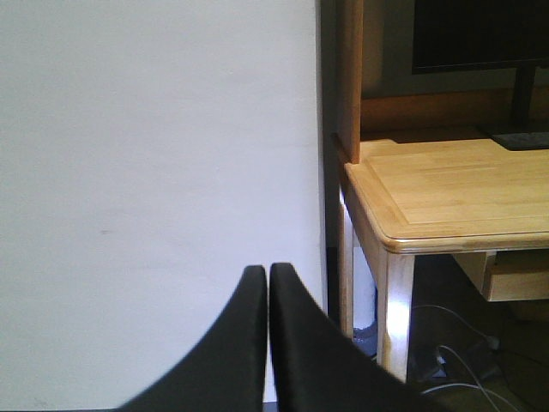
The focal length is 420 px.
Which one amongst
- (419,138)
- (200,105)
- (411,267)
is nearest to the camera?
(411,267)

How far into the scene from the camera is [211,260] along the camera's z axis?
921 mm

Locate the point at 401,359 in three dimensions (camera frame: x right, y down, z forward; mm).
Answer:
(208, 263, 661)

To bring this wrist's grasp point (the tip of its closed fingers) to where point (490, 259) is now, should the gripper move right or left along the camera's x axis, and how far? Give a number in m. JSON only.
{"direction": "right", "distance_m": 0.304}

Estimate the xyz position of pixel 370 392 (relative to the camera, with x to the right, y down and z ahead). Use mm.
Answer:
(15, 30, 63)

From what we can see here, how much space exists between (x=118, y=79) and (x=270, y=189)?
350 mm

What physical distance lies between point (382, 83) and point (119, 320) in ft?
2.72

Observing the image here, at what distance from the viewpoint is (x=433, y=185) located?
27.83 inches

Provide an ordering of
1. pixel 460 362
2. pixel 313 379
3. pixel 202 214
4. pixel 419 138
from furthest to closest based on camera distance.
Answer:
pixel 460 362 > pixel 419 138 > pixel 202 214 > pixel 313 379

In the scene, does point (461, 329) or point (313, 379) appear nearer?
point (313, 379)

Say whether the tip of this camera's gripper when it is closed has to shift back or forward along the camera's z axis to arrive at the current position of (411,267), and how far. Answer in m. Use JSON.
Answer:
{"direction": "forward", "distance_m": 0.468}

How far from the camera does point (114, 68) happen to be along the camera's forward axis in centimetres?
77.2

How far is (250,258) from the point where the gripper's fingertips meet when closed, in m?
0.81

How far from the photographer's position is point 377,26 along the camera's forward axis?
967 mm

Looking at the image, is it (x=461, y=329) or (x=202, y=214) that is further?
(x=461, y=329)

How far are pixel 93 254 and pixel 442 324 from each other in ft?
3.63

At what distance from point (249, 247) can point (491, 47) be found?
61.8 cm

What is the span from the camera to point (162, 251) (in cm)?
91.6

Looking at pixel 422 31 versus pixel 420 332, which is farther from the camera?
pixel 420 332

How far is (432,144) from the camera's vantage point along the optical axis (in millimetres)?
900

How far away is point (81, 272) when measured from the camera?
0.94 m

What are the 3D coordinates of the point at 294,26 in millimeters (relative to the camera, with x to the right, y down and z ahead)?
(49, -279, 738)

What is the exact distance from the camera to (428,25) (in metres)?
0.80

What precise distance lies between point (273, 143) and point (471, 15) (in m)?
0.43

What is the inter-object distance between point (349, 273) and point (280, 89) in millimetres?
529

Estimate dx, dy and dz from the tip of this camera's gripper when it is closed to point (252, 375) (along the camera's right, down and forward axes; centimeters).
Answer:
(-0.2, 0.0, -5.2)

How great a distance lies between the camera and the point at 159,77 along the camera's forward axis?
0.78m
